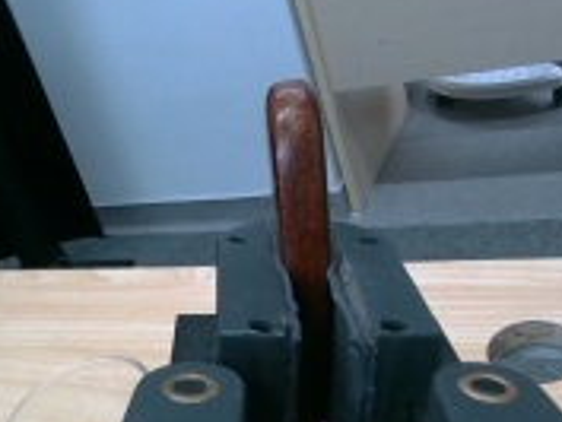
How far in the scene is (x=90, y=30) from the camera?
1.697 m

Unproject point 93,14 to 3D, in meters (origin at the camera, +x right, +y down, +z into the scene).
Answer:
(-0.458, -0.479, 1.669)

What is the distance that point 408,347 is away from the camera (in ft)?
0.242

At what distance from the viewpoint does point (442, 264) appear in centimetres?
46.4

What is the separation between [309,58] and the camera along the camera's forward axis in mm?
1547

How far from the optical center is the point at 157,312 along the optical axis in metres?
0.507

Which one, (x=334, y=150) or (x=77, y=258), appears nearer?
(x=334, y=150)

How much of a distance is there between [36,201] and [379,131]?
91.2cm

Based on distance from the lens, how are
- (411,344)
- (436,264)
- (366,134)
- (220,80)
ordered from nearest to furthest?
(411,344) → (436,264) → (220,80) → (366,134)

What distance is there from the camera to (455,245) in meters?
1.488

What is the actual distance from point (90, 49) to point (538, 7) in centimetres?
103.9

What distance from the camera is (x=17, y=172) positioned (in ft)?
5.285

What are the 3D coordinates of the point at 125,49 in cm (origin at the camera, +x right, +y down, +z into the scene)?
(-38.5, -39.9, 169.4)

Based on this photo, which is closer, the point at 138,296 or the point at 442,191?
the point at 138,296

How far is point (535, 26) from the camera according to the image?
136.7 cm

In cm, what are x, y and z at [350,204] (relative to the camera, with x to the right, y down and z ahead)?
(16.9, -1.4, 172.2)

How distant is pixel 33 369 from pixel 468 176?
54.83 inches

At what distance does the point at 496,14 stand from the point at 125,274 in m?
1.068

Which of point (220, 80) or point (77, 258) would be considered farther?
point (77, 258)

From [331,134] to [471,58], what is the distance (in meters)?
0.358

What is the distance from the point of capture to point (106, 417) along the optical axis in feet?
1.386

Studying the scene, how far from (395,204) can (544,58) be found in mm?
480

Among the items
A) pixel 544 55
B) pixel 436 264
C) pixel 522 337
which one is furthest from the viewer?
pixel 544 55
